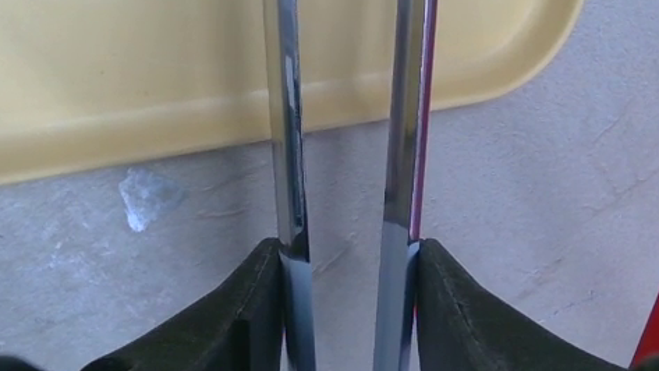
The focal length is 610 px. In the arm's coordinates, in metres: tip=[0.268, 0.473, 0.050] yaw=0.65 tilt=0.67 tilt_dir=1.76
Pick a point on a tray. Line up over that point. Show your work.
Tray: at (11, 24)
Where the gripper would land: (313, 206)
Error right in the picture ~ -0.072 m
Error up in the picture ~ 0.054 m
Picture right, in the arm's axes = (cos(yaw), sin(yaw)) = (cos(0.65), sin(0.65)) = (0.796, 0.605)
Picture up, in the arm's axes = (-sin(yaw), cos(yaw)) = (-0.605, 0.796)
Move = error right * picture right + error up * picture up = -0.072 * (0.796, 0.605) + 0.054 * (-0.605, 0.796) = (-0.090, -0.001) m
Target = tip + move = (0.268, 0.473) + (-0.090, -0.001) = (0.178, 0.472) m
Distance to move = sqrt((-0.090)**2 + (-0.001)**2) = 0.090 m
Lined up before the move (within 0.02 m)? 0.090 >= 0.02, so no
